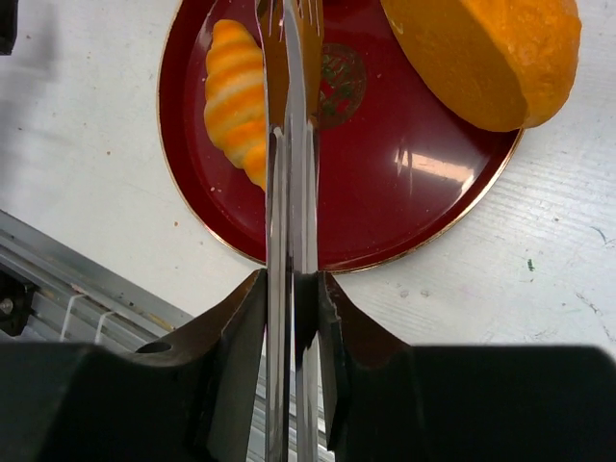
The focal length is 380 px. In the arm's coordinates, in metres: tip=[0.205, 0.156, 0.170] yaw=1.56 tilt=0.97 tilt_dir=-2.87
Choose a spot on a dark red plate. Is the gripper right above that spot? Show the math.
Dark red plate: pixel (407, 167)
Where the gripper would land: (292, 278)
Error right in the image ≈ 0.026 m
Error up in the image ≈ 0.073 m
Image right, in the arm's axes = (cos(yaw), sin(yaw)) = (cos(1.56), sin(1.56)) = (0.011, 1.000)
Image up, in the arm's axes = (-sin(yaw), cos(yaw)) = (-1.000, 0.011)
Move = error right × image right + error up × image up = 0.026 × (0.011, 1.000) + 0.073 × (-1.000, 0.011) = (-0.073, 0.027) m
Target = tip + move = (0.205, 0.156) + (-0.073, 0.027) = (0.132, 0.183) m
Distance to move = √((-0.073)² + 0.027²) = 0.078 m
Lined up (within 0.02 m)? 0.078 ≥ 0.02, so no
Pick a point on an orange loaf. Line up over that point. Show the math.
Orange loaf: pixel (234, 115)
Where the gripper would land: (292, 278)
Error right in the image ≈ -0.094 m
Error up in the image ≈ 0.112 m
Image right, in the arm's axes = (cos(yaw), sin(yaw)) = (cos(1.56), sin(1.56)) = (0.011, 1.000)
Image up, in the arm's axes = (-sin(yaw), cos(yaw)) = (-1.000, 0.011)
Move = error right × image right + error up × image up = -0.094 × (0.011, 1.000) + 0.112 × (-1.000, 0.011) = (-0.113, -0.093) m
Target = tip + move = (0.205, 0.156) + (-0.113, -0.093) = (0.092, 0.063) m
Distance to move = √((-0.113)² + (-0.093)²) = 0.146 m
Already lined up (within 0.02 m)? 0.146 ≥ 0.02, so no
